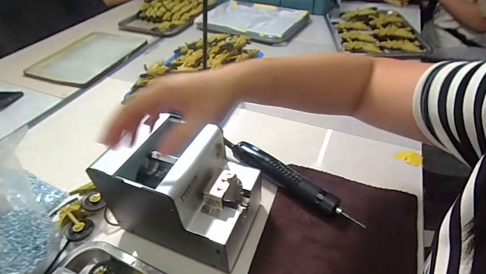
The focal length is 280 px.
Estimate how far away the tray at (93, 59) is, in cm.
89.8
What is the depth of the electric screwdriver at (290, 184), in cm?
45.3
